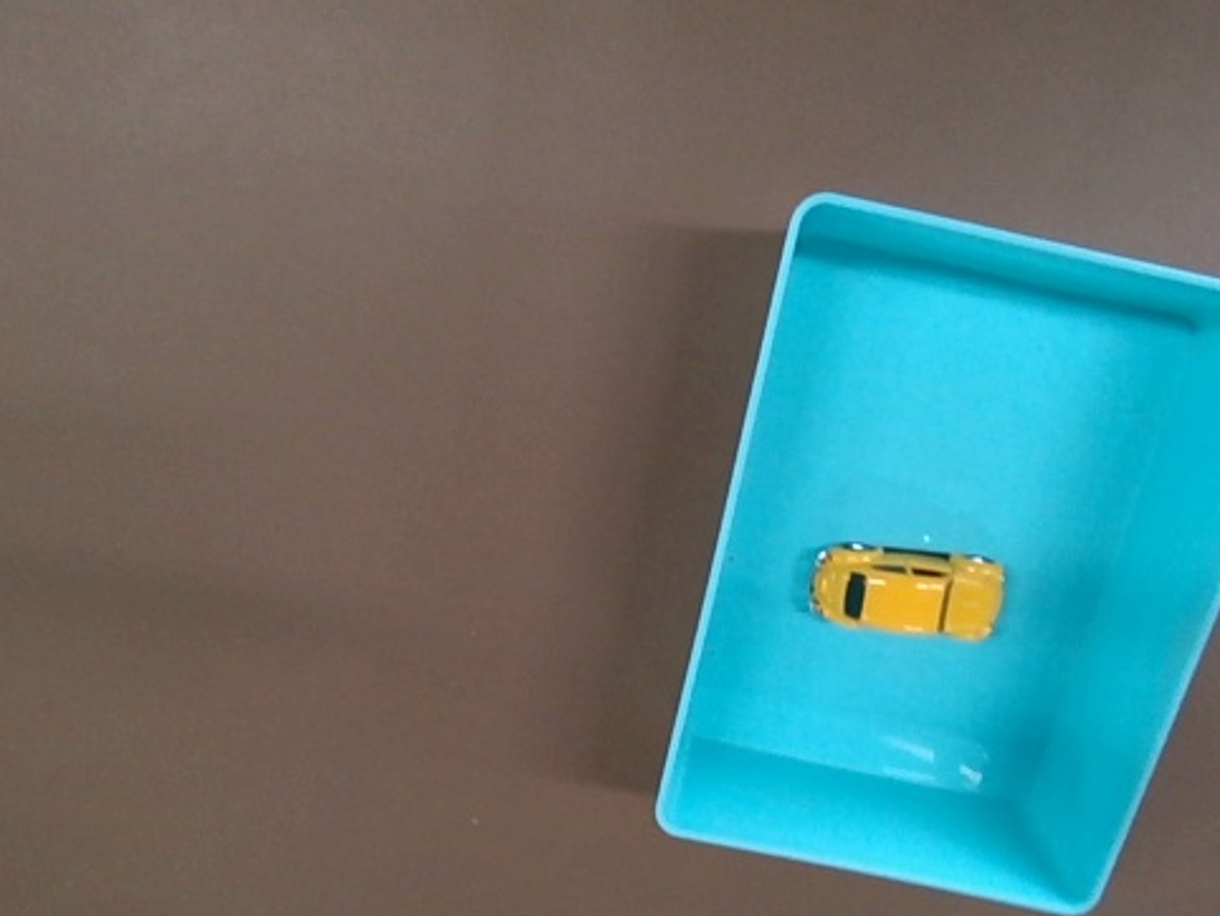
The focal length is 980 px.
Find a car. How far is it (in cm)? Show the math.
Position in the image: (907, 593)
Endpoints: (812, 582), (1001, 601)
Apparent size = √((1001 − 812)² + (601 − 582)²) = 190 px
Physical size ≈ 10.5 cm
Depth = focal length × physical size ÷ apparent size = 980 × 10.5 ÷ 190 = 54.2 cm
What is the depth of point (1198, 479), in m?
0.490
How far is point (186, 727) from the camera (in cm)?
62.0
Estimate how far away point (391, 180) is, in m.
0.514
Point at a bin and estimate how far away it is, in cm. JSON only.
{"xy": [1117, 828], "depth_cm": 49.7}
